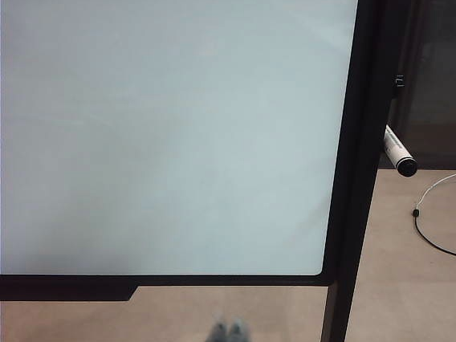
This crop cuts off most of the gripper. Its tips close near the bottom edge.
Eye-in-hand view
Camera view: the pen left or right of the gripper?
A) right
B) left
A)
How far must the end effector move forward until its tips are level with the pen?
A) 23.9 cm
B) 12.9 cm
A)
